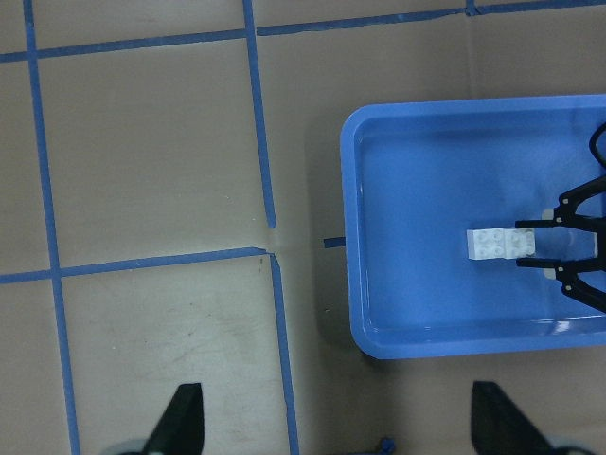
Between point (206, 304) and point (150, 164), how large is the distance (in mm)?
168

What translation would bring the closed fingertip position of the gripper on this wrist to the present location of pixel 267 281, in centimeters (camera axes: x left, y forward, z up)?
(5.6, 32.8, -0.2)

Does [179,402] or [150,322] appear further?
[150,322]

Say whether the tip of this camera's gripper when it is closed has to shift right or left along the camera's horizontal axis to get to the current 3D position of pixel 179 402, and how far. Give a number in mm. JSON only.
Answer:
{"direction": "left", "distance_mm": 49}

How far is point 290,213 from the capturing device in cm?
48.8

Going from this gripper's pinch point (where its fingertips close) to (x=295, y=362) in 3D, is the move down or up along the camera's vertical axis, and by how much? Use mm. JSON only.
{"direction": "down", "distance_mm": 93}

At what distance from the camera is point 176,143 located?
1.594 ft

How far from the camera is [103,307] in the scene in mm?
486

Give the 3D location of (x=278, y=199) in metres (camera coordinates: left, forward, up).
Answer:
(0.031, 0.488, 0.030)

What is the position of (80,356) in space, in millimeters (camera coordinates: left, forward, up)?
(252, 486, -144)

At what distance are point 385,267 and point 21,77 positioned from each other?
45.6 cm

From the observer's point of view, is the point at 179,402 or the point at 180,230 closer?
the point at 179,402

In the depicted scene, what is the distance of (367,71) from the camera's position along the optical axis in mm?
488

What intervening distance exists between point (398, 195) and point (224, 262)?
0.677 feet

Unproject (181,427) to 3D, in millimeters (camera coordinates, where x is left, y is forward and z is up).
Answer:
(34, 119, -55)

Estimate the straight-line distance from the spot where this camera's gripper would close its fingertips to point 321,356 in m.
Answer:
0.34

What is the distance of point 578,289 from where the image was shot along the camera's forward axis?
0.42 meters

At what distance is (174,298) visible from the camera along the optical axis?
19.17 inches

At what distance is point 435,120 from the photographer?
473mm

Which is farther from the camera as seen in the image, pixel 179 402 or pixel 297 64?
pixel 297 64

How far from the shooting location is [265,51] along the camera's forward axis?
1.595 ft

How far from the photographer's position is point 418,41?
1.603ft

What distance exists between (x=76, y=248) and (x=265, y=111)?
259 mm

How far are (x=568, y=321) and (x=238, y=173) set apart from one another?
404 millimetres

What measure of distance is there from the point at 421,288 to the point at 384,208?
99 millimetres
